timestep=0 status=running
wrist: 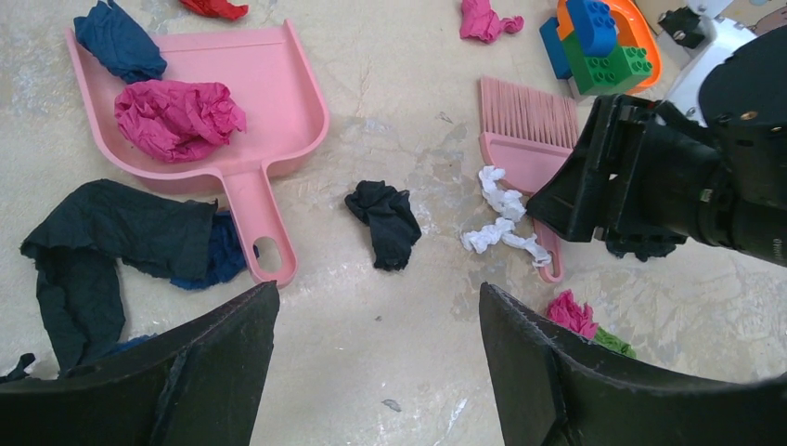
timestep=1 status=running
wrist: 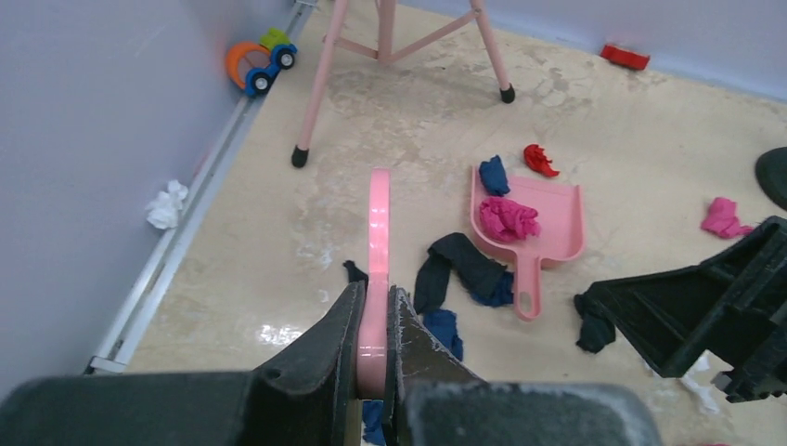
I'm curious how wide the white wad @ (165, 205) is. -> I'd say 0.034 meters.
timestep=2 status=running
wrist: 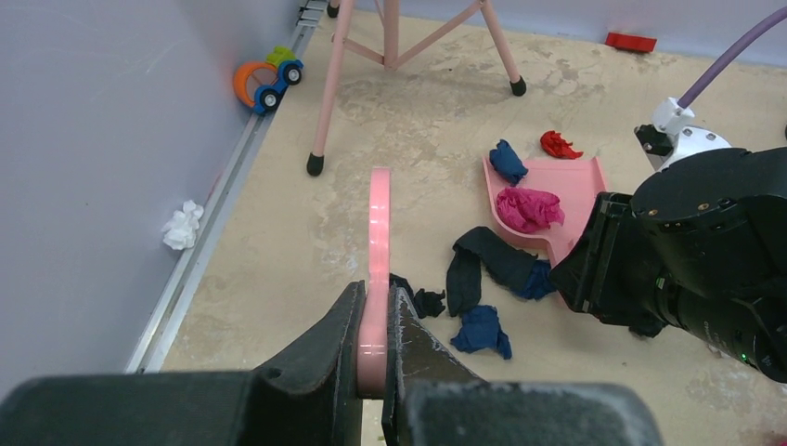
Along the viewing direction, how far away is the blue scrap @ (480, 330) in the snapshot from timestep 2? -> That's 0.379 meters.
